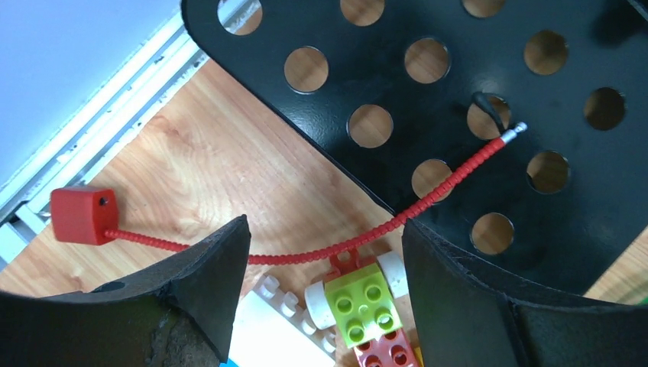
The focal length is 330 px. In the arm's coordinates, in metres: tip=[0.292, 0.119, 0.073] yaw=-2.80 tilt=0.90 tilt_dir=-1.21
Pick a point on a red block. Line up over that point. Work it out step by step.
Red block: at (82, 206)
Where the gripper would land: (328, 214)
Error right in the picture ~ -0.145 m
Error up in the picture ~ 0.005 m
Picture right, in the arm's axes = (cos(yaw), sin(yaw)) = (cos(-2.80), sin(-2.80)) = (-0.942, -0.335)
Picture up, in the arm's axes = (-sin(yaw), cos(yaw)) = (0.335, -0.942)
Move = error right * picture right + error up * picture up = -0.145 * (-0.942, -0.335) + 0.005 * (0.335, -0.942) = (0.138, 0.044) m
Target = tip + move = (0.292, 0.119) + (0.138, 0.044) = (0.430, 0.163) m
Length of the move = sqrt(0.138**2 + 0.044**2) = 0.145 m
Lined up before moving (within 0.02 m)? 0.145 >= 0.02, so no
